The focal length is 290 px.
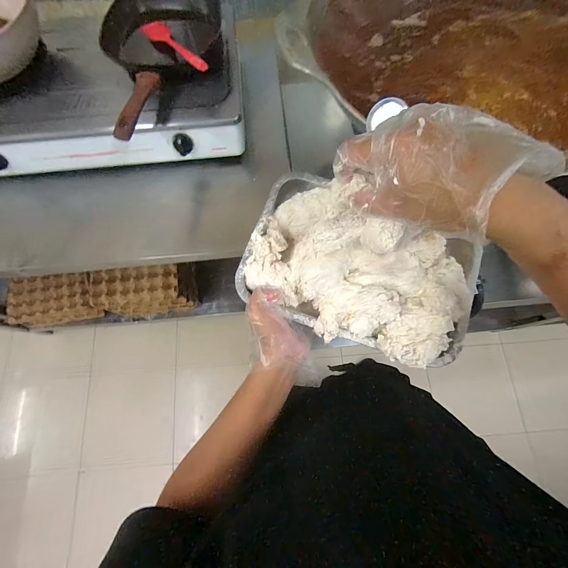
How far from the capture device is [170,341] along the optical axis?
64.75 inches

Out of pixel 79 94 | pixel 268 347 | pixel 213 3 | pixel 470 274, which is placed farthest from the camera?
pixel 79 94

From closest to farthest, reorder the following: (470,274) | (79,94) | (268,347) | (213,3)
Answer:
(268,347) → (470,274) → (213,3) → (79,94)

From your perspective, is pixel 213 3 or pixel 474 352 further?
pixel 474 352

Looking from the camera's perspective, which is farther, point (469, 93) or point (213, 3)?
point (213, 3)

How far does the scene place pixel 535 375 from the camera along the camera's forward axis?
4.385ft

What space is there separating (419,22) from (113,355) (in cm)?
165.2

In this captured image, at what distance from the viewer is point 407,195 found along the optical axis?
223 millimetres

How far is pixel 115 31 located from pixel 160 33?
9.0 centimetres

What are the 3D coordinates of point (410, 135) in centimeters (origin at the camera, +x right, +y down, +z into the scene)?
(9.1, -10.7, 21.0)

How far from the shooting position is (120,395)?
1.46 metres

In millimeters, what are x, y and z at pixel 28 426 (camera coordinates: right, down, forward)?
(-1190, 662, 1365)

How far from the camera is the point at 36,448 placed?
4.354 feet

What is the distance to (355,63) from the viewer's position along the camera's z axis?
0.47m

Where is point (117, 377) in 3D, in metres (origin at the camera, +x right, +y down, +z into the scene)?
(-0.831, 0.468, 1.459)

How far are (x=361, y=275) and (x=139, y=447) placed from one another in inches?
64.02

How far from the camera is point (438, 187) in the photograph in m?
0.21

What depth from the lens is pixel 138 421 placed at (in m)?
1.51

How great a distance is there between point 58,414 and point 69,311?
53.9cm

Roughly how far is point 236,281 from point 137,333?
136.1 centimetres

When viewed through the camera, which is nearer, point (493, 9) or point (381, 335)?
point (381, 335)

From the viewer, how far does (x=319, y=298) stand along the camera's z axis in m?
0.39

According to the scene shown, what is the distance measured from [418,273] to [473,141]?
192 millimetres
